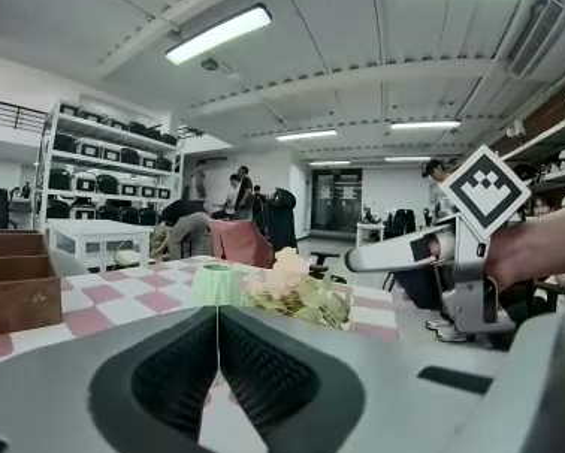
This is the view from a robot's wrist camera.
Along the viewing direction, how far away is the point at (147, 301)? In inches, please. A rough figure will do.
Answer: 14 inches from the camera.
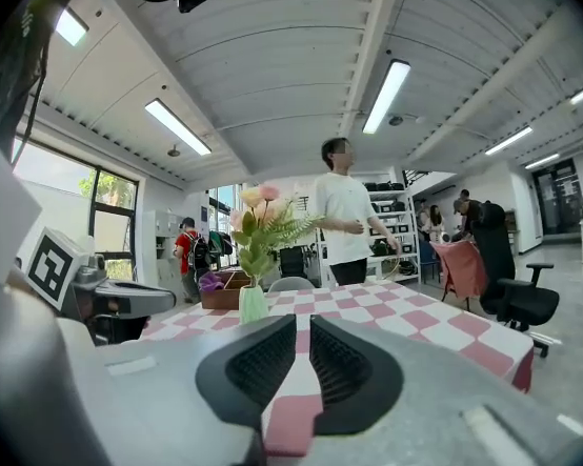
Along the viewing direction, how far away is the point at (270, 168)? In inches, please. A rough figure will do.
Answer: 138 inches from the camera.
